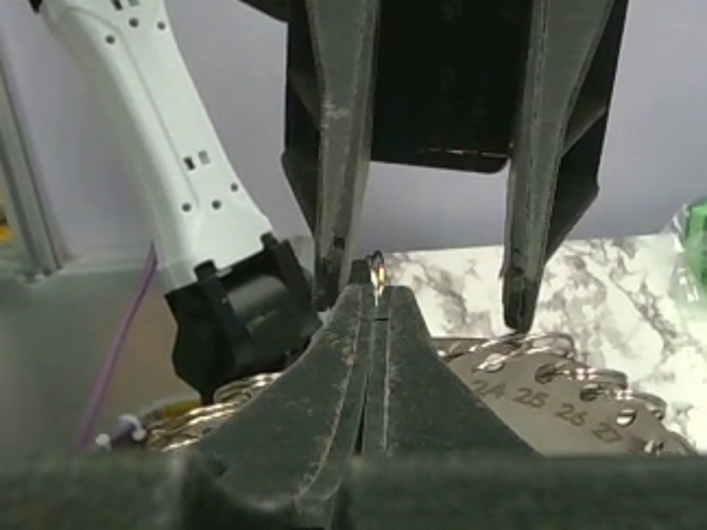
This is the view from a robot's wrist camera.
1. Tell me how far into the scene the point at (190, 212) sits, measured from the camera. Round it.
0.52 m
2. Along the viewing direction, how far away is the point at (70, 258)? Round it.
0.87 m
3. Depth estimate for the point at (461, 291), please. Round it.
0.76 m
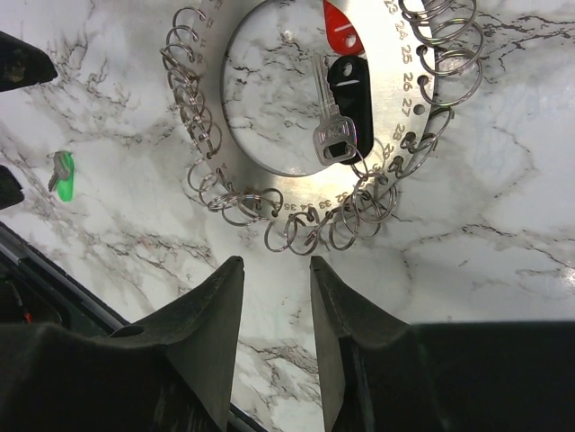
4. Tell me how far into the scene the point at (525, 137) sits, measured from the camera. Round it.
0.13 m
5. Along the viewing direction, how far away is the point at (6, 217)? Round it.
0.41 m
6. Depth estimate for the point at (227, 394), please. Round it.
0.11 m
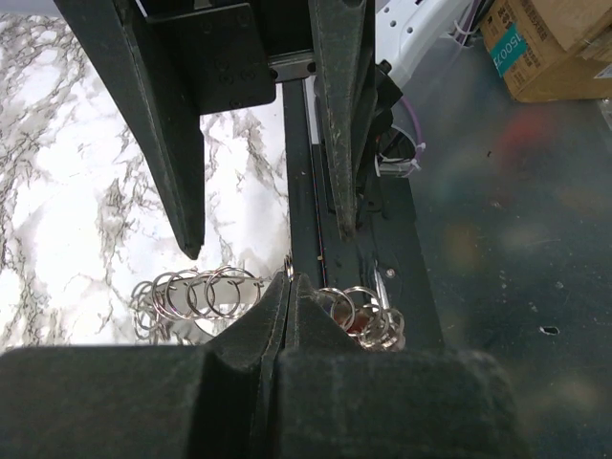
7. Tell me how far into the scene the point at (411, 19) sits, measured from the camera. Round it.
0.36 m
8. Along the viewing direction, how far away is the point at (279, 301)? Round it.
0.11 m
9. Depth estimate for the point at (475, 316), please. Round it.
0.43 m
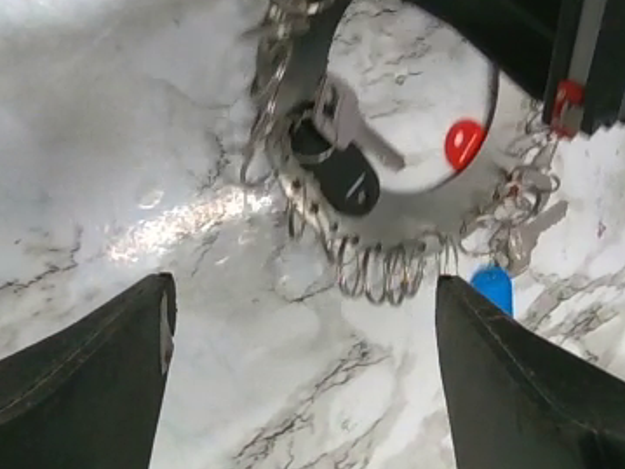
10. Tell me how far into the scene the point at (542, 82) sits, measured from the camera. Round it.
0.20 m
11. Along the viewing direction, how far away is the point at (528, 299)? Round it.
0.33 m
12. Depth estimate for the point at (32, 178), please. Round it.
0.20 m
